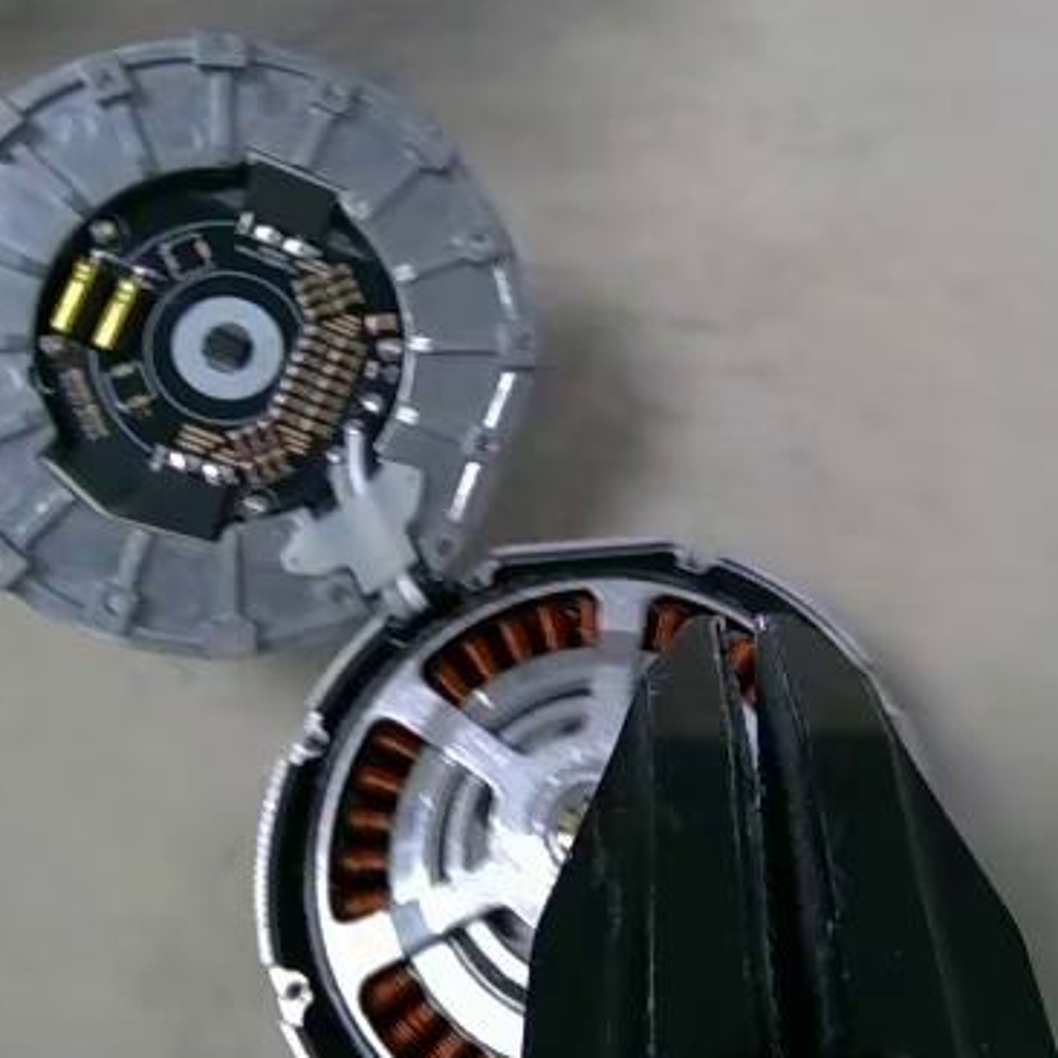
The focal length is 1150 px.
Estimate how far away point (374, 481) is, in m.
0.157
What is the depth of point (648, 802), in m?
0.073
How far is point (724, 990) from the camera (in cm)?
6.2
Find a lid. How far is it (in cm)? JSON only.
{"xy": [206, 345], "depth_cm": 16.0}
